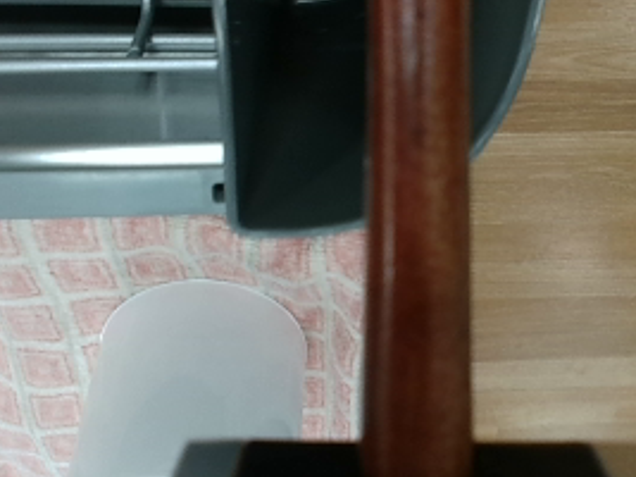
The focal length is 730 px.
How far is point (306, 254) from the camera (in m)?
0.21
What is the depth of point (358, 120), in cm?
17.6
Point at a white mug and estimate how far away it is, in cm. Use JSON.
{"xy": [198, 375], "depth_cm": 21.7}
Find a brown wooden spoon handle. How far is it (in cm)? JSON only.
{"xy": [410, 196], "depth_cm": 7.7}
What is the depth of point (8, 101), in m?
0.19
